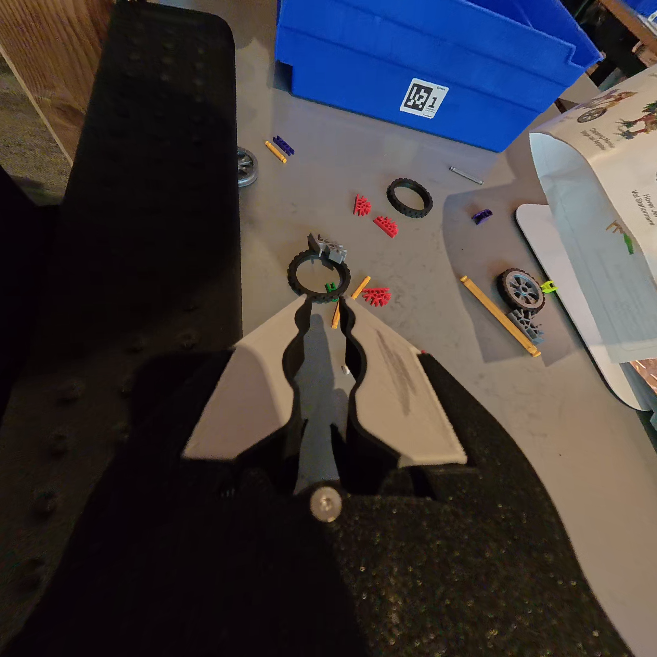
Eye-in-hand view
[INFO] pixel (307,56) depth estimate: 250 mm
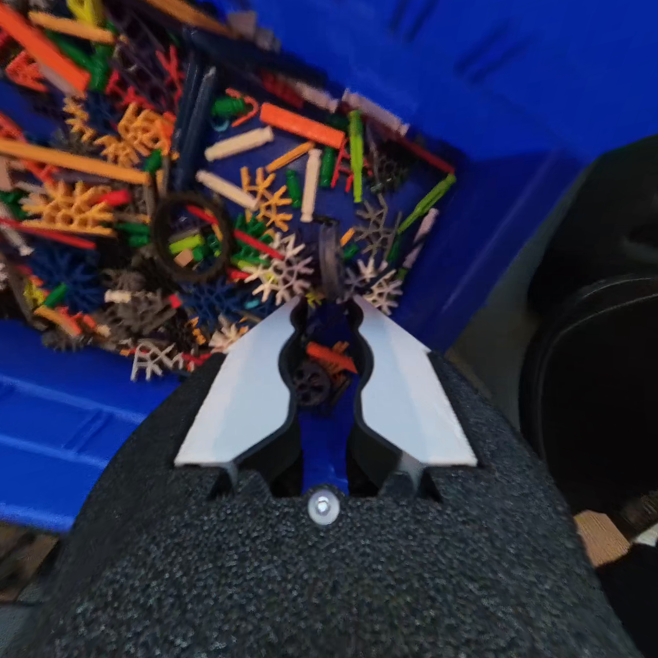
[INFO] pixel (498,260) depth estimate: 116 mm
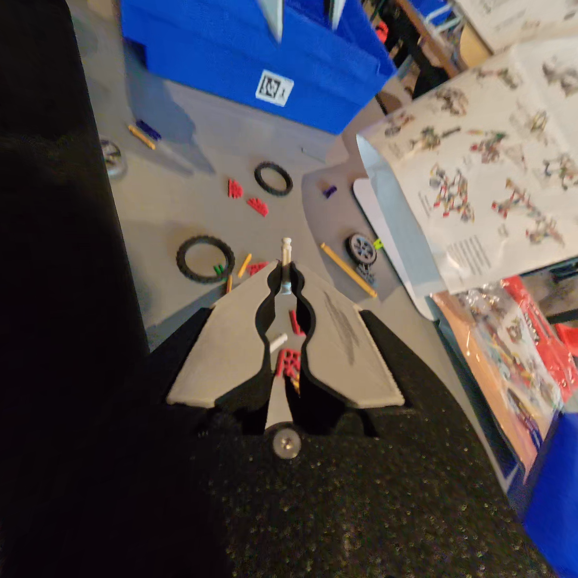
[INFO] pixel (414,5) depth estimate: 1589 mm
